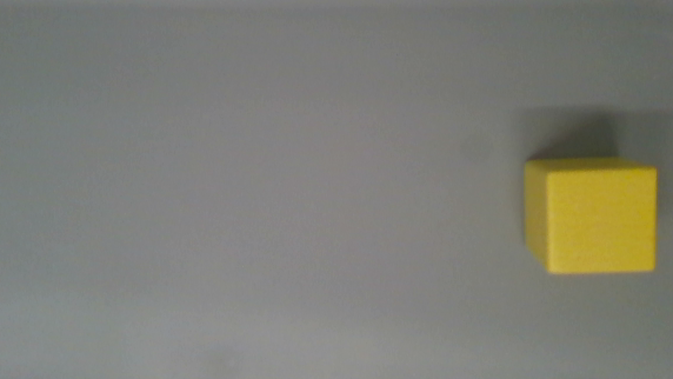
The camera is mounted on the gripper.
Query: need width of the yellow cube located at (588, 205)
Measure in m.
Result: 0.06 m.
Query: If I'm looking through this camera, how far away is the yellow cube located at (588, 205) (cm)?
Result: 30 cm.
